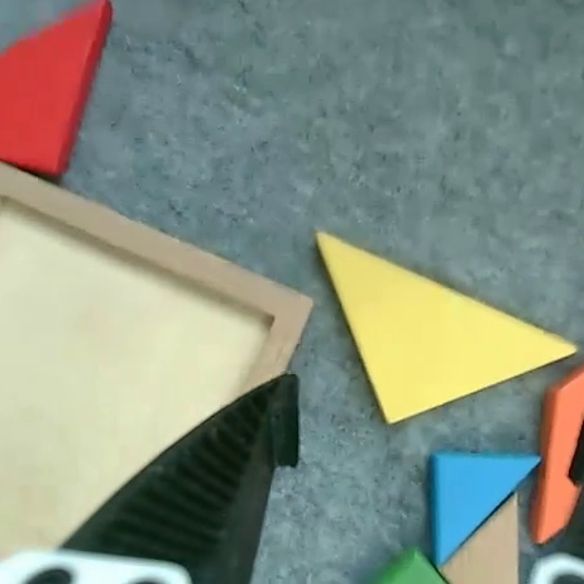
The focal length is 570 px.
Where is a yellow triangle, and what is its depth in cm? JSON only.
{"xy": [422, 328], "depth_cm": 18.9}
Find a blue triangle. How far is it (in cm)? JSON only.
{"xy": [463, 492], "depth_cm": 17.8}
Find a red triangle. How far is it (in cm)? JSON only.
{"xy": [24, 94], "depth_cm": 19.4}
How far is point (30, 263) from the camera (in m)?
0.191
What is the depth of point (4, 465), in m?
0.180
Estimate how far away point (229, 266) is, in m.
0.187
